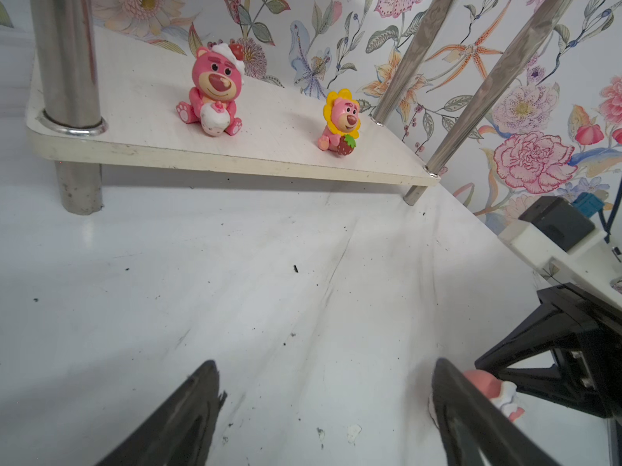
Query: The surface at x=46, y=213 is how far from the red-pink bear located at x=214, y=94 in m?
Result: 0.141
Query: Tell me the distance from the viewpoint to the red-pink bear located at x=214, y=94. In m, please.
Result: 0.208
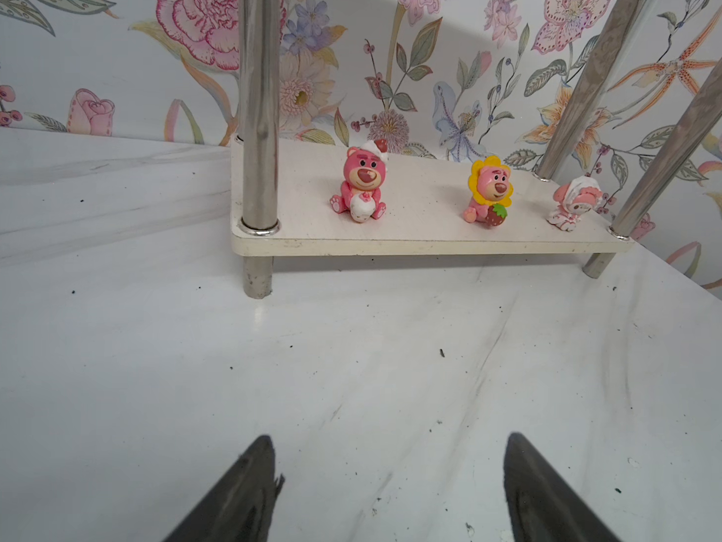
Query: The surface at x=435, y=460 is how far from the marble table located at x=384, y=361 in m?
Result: 0.079
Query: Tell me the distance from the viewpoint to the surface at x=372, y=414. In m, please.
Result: 0.241
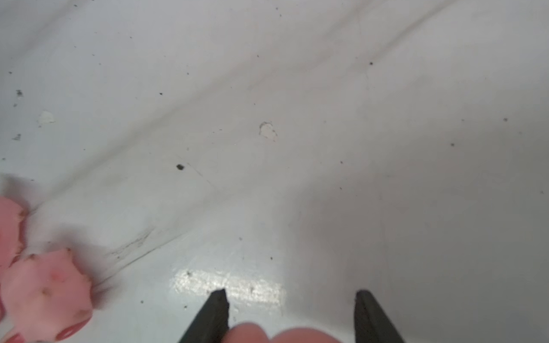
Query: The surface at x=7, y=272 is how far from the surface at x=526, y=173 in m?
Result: 0.245
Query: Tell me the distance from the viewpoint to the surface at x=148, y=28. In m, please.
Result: 0.158
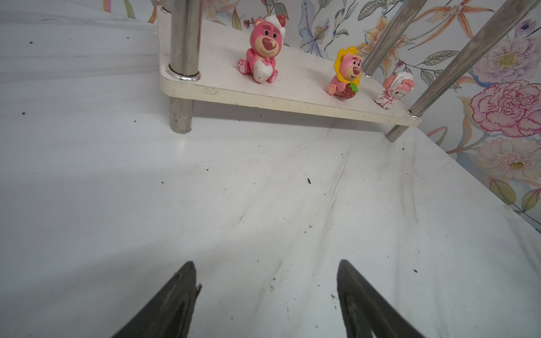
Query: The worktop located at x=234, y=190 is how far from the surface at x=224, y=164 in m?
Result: 0.034
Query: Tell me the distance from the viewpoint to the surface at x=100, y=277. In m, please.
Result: 0.122
